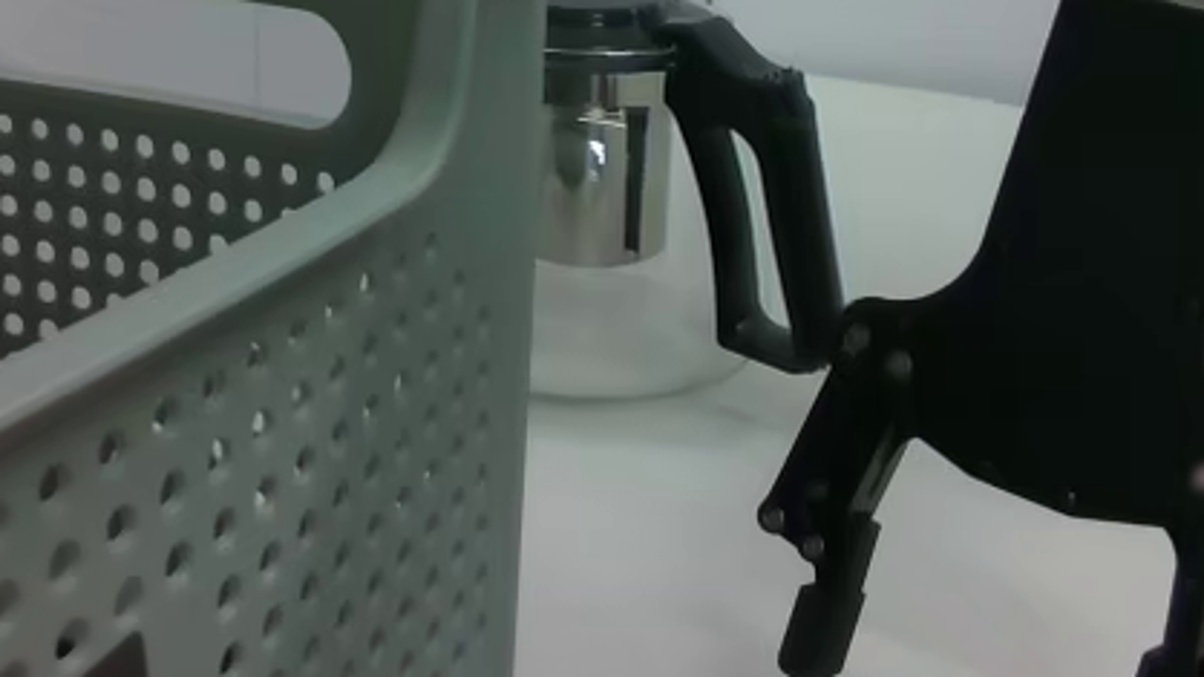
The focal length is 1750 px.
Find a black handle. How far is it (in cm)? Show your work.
Position in the image: (727, 87)
Edges: (723, 21), (797, 370)
Apparent size = √((797 - 723)² + (370 - 21)²) = 357 px
True size ≈ 10.6 cm
Distance from the camera = focal length · true size / apparent size = 1750 · 10.6 / 357 = 52.0 cm
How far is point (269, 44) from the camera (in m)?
0.64
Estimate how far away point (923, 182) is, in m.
0.76
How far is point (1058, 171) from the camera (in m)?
0.33
